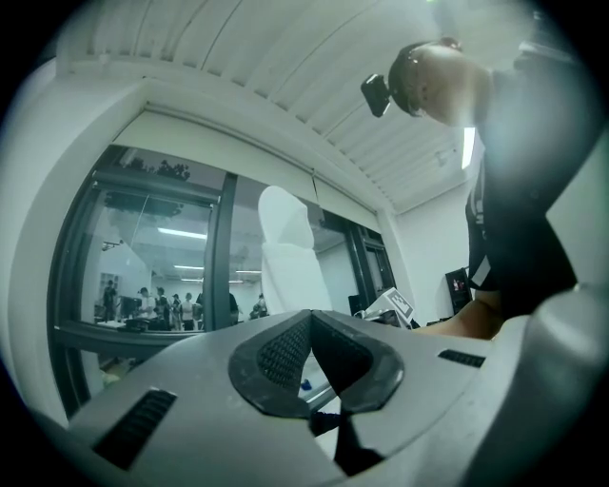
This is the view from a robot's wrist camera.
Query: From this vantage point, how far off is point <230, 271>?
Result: Approx. 0.8 meters.
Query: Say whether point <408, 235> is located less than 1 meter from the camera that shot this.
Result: No.
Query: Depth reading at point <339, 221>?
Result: Approx. 2.1 meters.
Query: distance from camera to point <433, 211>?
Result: Approx. 2.6 meters.
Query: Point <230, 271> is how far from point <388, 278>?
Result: Approx. 2.5 meters.
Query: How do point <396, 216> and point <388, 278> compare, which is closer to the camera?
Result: Point <388, 278>.
